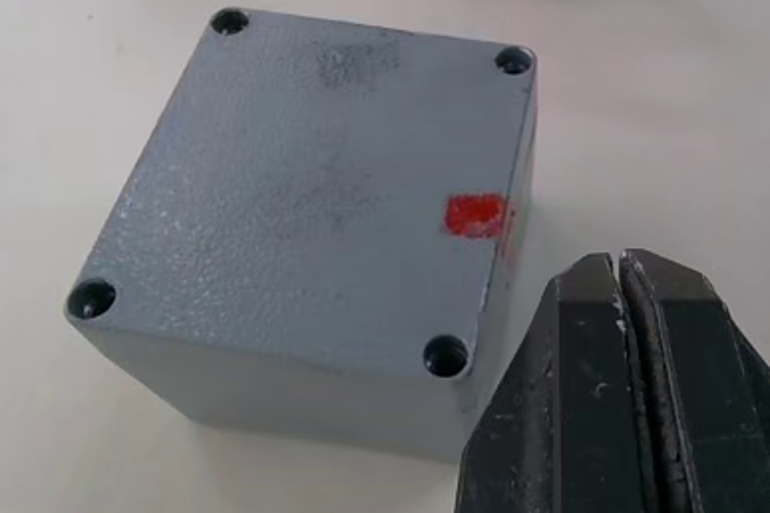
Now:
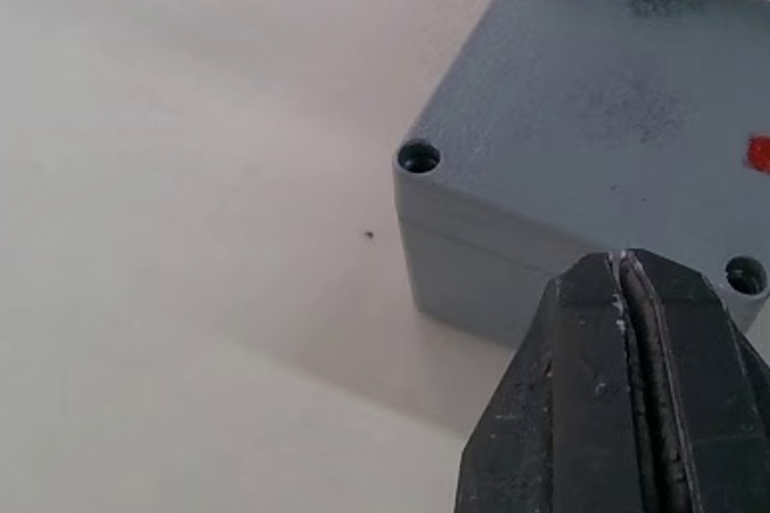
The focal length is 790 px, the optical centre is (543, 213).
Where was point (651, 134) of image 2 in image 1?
[344, 219]
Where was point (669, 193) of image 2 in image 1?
[370, 282]
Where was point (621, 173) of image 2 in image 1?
[317, 274]
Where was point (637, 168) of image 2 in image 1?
[333, 262]
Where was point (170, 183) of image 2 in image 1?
out of view
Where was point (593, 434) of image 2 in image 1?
on the gripper
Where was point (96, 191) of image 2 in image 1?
out of view
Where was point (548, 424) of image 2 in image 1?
on the gripper
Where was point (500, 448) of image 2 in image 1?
on the gripper
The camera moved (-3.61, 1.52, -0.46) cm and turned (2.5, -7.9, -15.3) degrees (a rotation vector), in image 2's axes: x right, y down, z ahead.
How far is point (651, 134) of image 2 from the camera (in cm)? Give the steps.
Match in image 1: (344, 219)
Lens distortion: small
Corrected for the turn = (344, 219) rotated by (-2.5, 7.9, 15.3) degrees = (456, 215)
Shift in x = 456 - 651 = -195 px
Pixels from centre = 456 - 543 = -87 px
Depth = (focal length · move right - pixels from centre · move ahead) / shift = (790 · (-3.61) - (-87) · (-0.46)) / (-195) = (-2851.9 - 40.02) / (-195) = -2891.92 / (-195) = 14.8 cm
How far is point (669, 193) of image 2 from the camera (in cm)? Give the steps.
Match in image 1: (370, 282)
Lens distortion: small
Corrected for the turn = (370, 282) rotated by (-2.5, 7.9, 15.3) degrees = (464, 282)
Shift in x = 464 - 669 = -205 px
Pixels from centre = 464 - 543 = -79 px
Depth = (focal length · move right - pixels from centre · move ahead) / shift = (790 · (-3.61) - (-79) · (-0.46)) / (-205) = (-2851.9 - 36.34) / (-205) = -2888.24 / (-205) = 14.1 cm
